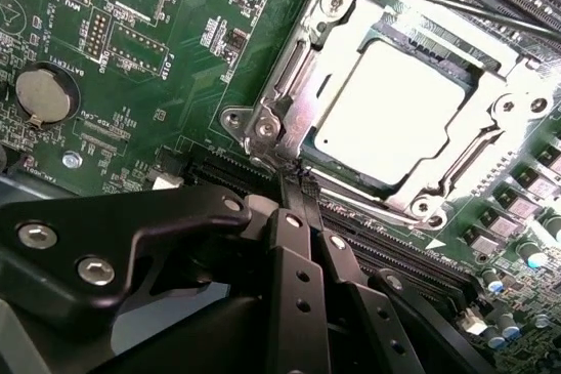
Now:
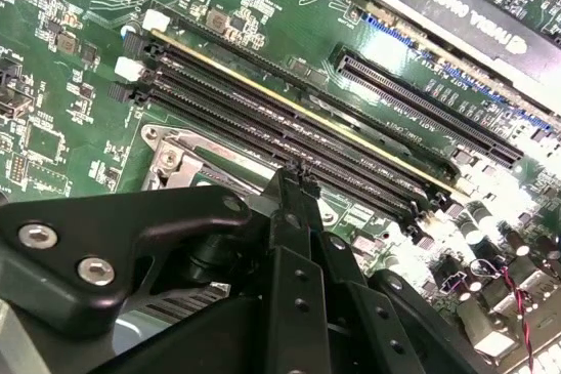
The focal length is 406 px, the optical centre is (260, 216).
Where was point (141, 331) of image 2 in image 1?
hidden
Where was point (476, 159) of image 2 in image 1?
out of view
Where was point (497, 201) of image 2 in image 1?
out of view
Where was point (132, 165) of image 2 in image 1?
[267, 24]
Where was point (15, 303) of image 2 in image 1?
on the gripper
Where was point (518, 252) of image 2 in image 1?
out of view
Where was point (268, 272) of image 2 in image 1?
on the gripper
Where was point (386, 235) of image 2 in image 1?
out of view
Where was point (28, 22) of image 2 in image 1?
out of view
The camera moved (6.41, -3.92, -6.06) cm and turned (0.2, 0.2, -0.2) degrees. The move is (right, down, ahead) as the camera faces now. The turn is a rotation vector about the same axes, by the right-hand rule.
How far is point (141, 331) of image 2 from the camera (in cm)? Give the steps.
Same point in image 1: hidden, so can't triangulate
Estimated depth ≈ 24.5 cm
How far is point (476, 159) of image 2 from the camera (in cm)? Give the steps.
Same point in image 1: out of view, so can't triangulate
Estimated depth ≈ 18.2 cm
